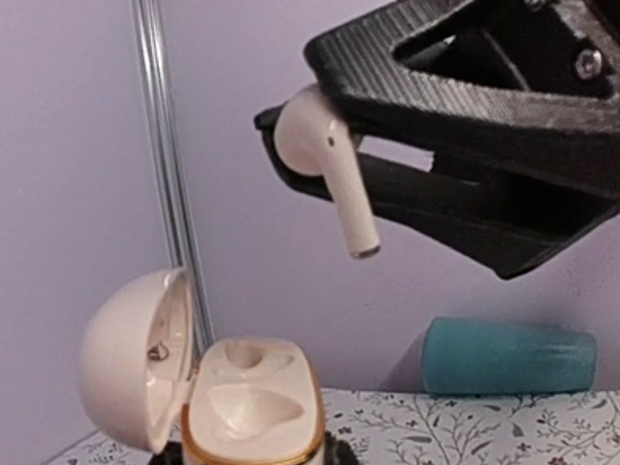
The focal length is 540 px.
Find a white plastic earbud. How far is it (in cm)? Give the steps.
Location: (313, 140)
Opposite edges: (285, 104), (376, 226)
Apparent size = √((376 − 285)² + (226 − 104)²) = 152 px
Real size ≈ 2.7 cm
Depth = focal length × real size / apparent size = 540 × 2.7 / 152 = 9.6 cm
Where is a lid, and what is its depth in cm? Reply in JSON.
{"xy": [135, 365], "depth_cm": 7.0}
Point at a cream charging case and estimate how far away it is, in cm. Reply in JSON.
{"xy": [247, 407], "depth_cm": 7.9}
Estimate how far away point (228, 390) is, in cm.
8.1
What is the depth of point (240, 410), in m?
0.08
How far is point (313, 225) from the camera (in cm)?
73.9
